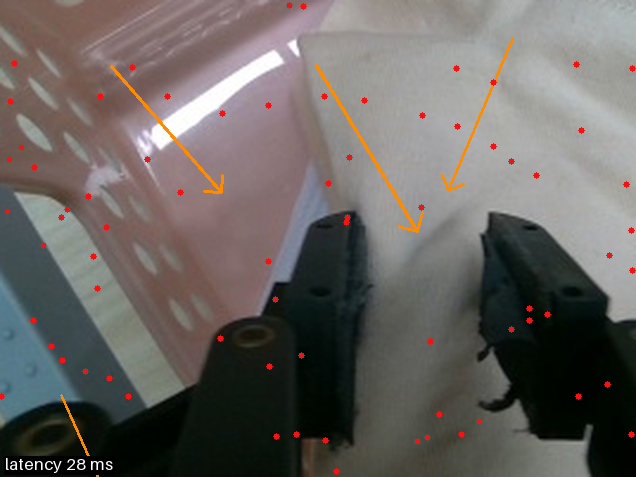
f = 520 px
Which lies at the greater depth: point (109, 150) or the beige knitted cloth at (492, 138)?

point (109, 150)

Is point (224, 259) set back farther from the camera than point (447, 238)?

yes

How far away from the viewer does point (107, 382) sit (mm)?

84

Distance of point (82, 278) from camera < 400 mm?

yes

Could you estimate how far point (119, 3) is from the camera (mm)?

153

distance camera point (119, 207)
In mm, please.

128

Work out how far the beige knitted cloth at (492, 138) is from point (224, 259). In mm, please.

88

